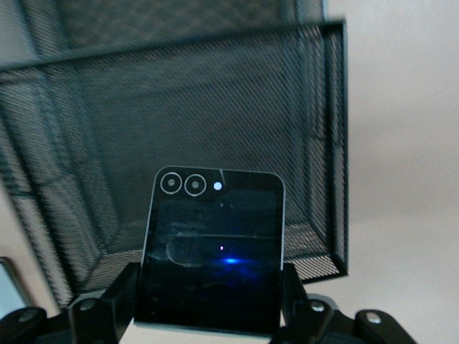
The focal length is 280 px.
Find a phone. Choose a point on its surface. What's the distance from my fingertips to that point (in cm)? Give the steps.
Where the fingertips would meet: pixel (213, 274), depth ~ 16.4 cm
Phone: pixel (211, 269), depth ~ 14.5 cm
Forward = object depth - fingertip depth = 14.5 - 16.4 = -1.9 cm
Right of the fingertips ~ 0.0 cm
Down from the fingertips ~ -0.9 cm
Total distance = sqrt(forward**2 + right**2 + down**2) = sqrt((-1.9)**2 + 0.0**2 + (-0.9)**2) = 2.1 cm
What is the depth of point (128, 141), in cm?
33.7
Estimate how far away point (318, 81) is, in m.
0.220
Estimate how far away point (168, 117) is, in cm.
33.3
